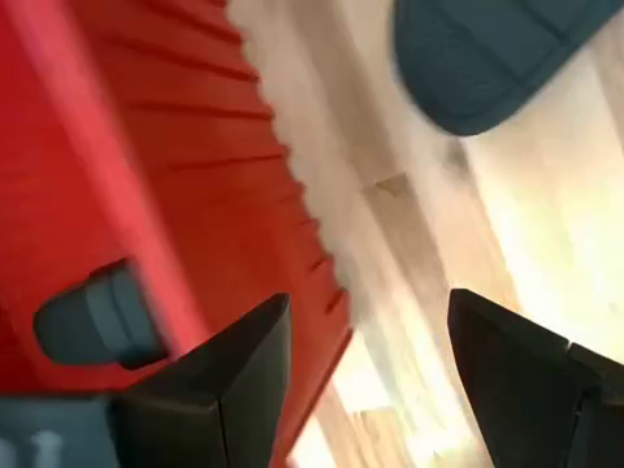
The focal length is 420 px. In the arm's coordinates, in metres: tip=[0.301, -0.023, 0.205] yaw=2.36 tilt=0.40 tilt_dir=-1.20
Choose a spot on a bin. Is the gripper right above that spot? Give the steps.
Bin: pixel (103, 155)
Spot straight below the gripper: (458, 212)
Gap right in the picture ≈ -0.107 m
Gap up in the picture ≈ 0.041 m
Picture right, in the arm's axes = (cos(yaw), sin(yaw)) = (cos(2.36), sin(2.36)) = (-0.710, 0.704)
Picture up, in the arm's axes = (-sin(yaw), cos(yaw)) = (-0.704, -0.710)
Move = gap right × picture right + gap up × picture up = -0.107 × (-0.710, 0.704) + 0.041 × (-0.704, -0.710) = (0.047, -0.104) m
Target = tip + move = (0.301, -0.023) + (0.047, -0.104) = (0.348, -0.127) m
Length of the move = √(0.047² + (-0.104)²) = 0.114 m
Lined up (within 0.02 m)? 0.114 ≥ 0.02, so no
